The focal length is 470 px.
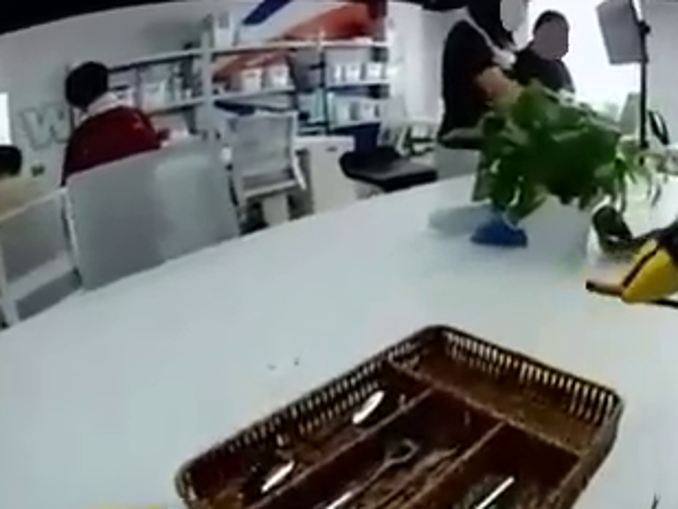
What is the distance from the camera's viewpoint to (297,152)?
3.078 m

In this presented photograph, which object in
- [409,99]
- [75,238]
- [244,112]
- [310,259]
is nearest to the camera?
[310,259]

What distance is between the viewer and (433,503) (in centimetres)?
32.5

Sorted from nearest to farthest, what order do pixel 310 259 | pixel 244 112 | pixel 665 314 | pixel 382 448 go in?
pixel 382 448 → pixel 665 314 → pixel 310 259 → pixel 244 112

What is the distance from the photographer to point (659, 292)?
25.1 centimetres

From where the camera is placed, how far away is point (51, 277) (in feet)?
5.657

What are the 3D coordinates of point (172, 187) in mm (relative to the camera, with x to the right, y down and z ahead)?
(-455, -183, 1185)

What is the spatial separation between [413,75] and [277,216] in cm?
346.9

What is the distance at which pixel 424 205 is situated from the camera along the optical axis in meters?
1.248

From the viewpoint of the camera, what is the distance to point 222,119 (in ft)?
14.884

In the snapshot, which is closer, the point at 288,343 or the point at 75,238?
the point at 288,343

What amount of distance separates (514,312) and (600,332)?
13.3 centimetres

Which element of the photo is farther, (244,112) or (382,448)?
(244,112)

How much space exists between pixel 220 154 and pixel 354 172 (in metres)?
0.935

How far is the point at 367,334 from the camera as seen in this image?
0.636 metres

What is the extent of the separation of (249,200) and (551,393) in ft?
9.222

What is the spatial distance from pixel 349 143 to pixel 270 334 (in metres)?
2.661

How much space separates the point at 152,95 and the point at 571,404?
4676 millimetres

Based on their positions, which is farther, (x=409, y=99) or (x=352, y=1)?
(x=409, y=99)

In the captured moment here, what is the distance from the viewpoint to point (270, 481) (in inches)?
15.23

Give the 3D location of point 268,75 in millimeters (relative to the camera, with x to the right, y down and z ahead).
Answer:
(-809, -1895, 4650)

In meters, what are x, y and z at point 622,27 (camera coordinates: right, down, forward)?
(1.246, -1.112, 1.671)

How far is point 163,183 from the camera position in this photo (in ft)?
3.847
